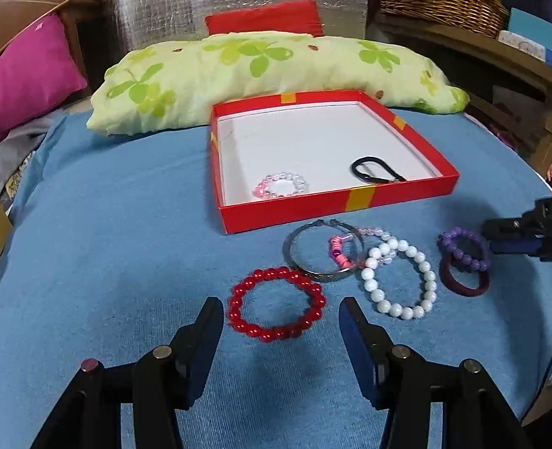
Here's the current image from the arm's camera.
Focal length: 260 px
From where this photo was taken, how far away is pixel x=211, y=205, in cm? 25.5 centimetres.
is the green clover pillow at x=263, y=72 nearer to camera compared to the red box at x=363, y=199 nope
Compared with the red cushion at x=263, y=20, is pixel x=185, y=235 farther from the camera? nope
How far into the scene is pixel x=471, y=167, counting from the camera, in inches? That's 12.1 inches.
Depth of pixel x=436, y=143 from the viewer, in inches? It's 13.9 inches away.
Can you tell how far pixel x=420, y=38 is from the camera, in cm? Somewhere near 60.6 centimetres.
